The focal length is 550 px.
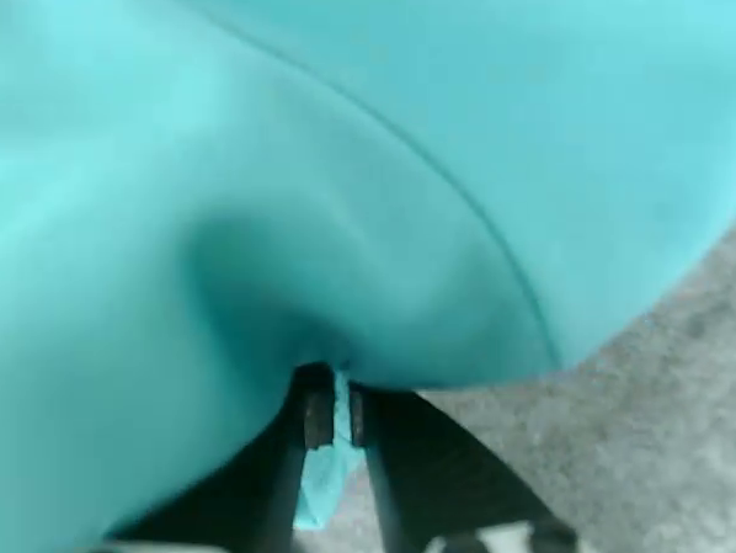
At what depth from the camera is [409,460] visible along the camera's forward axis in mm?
96

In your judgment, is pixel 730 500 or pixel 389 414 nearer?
pixel 389 414

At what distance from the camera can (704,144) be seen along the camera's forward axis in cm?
11.5

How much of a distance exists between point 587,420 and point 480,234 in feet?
0.20

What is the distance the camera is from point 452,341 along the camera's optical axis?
126 mm

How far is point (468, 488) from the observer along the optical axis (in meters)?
0.09

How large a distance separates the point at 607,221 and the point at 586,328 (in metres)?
0.03

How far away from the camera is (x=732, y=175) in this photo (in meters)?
0.12

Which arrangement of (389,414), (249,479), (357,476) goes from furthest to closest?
(357,476), (389,414), (249,479)

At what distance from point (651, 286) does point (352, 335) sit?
0.224ft

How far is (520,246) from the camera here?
0.12 metres

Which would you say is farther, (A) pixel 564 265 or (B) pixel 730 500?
(B) pixel 730 500

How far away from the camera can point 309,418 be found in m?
0.12

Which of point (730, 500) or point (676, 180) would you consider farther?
point (730, 500)

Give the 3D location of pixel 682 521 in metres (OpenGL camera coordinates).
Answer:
(0.086, -0.067, -0.152)

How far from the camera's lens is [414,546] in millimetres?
76

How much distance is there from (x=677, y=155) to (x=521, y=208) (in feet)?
0.11

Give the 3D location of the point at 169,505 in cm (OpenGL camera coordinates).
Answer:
(-3.1, -3.5, -8.6)

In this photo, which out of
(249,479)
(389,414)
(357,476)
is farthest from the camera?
(357,476)

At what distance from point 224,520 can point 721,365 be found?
12.0cm

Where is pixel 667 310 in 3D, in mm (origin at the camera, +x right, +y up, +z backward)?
(70, -8, -130)

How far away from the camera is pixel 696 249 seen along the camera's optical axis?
12.3 cm

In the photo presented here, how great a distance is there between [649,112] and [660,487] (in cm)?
9.8
